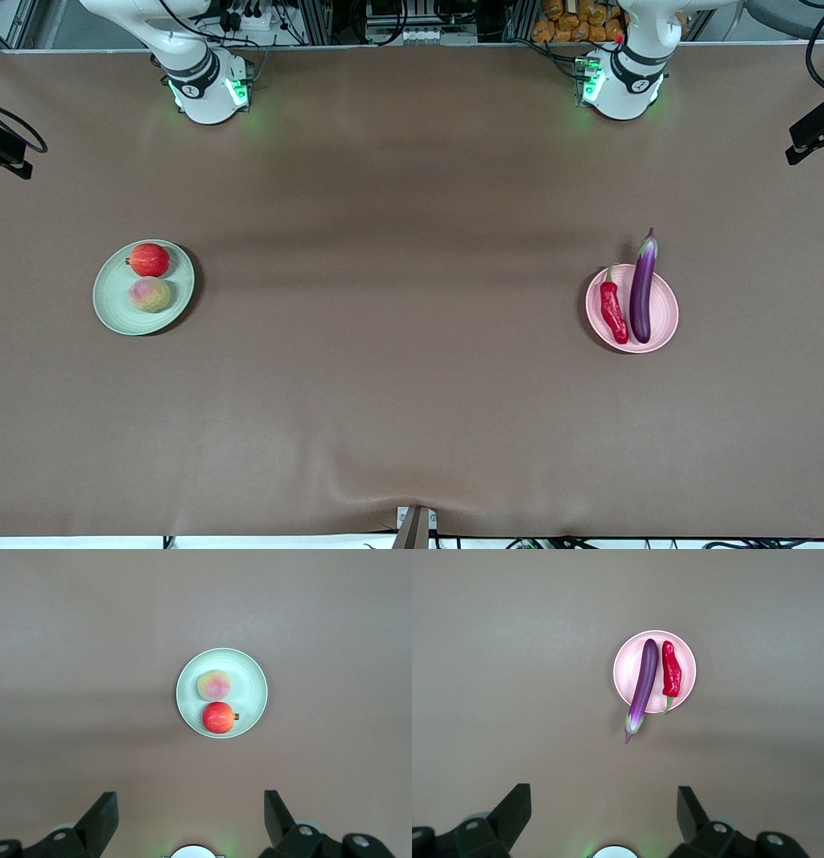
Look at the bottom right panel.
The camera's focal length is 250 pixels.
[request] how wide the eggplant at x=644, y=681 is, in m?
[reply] 0.037m
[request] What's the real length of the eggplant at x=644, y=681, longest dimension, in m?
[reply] 0.222m
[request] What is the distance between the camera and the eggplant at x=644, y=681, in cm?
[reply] 56.8cm
